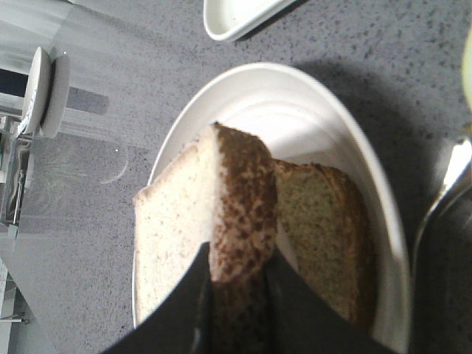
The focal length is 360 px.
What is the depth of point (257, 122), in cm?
18.8
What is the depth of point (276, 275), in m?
0.088
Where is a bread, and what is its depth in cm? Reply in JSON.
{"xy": [321, 208], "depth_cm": 12.9}
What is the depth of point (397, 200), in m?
0.129
